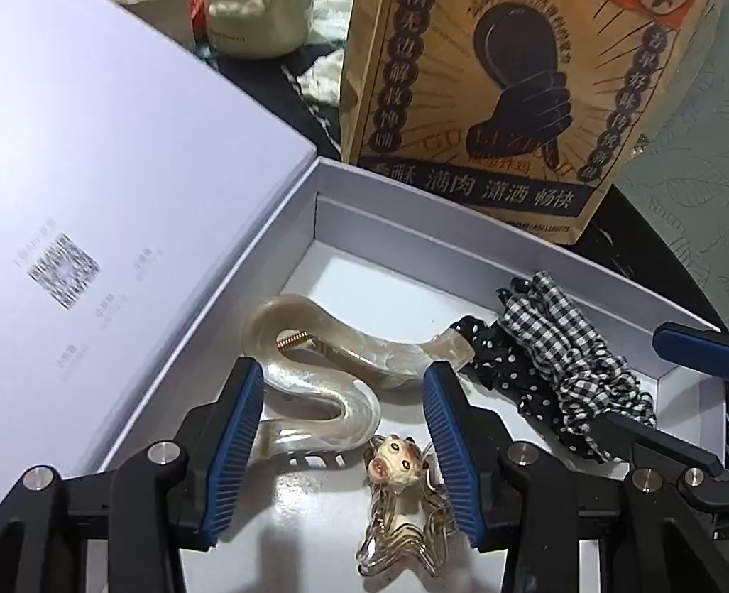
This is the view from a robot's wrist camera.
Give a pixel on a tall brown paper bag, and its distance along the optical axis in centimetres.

(526, 61), 15.8 cm

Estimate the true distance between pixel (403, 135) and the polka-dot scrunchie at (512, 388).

12.6 cm

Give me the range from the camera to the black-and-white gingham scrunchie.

16.4 cm

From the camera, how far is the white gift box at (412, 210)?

19.1 cm

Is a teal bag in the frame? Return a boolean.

False

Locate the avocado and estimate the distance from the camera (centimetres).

I can't find the avocado in this picture.

